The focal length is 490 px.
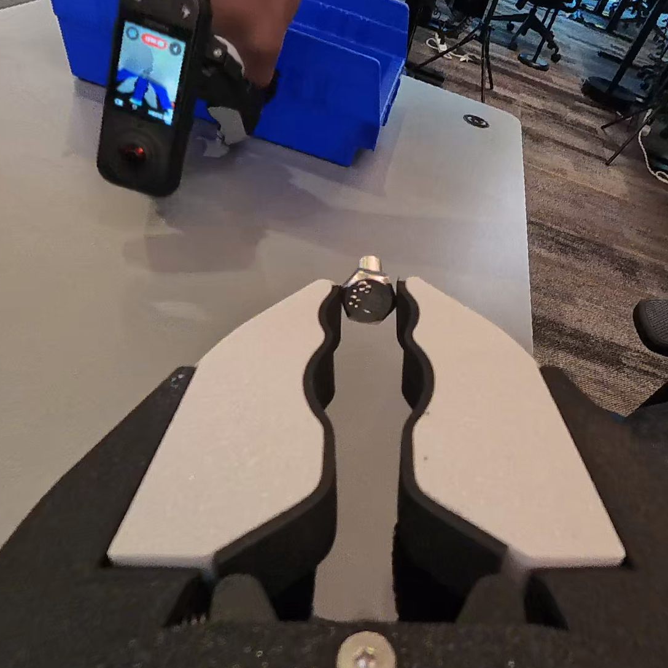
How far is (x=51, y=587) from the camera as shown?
0.063 metres

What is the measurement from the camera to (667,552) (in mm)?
60

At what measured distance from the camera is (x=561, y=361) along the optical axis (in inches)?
54.65

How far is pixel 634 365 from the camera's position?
144.9 centimetres

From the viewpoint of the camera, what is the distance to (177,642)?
53mm

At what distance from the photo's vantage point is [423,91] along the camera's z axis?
0.649 meters

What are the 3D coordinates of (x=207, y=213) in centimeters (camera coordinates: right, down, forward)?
(-9.1, -9.1, 37.5)

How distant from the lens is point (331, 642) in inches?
2.04

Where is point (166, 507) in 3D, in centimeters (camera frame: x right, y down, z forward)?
(-2.3, 2.4, 7.1)

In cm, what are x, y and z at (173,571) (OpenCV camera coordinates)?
(-1.9, 2.9, 6.4)

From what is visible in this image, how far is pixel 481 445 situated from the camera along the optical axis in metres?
0.077

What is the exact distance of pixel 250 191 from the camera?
40.5cm
